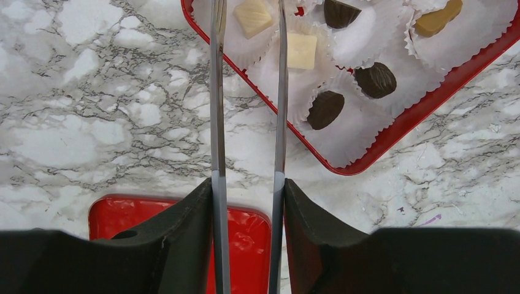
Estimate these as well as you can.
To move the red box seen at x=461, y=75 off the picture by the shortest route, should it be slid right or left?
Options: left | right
right
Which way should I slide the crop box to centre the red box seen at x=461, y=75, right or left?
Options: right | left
right
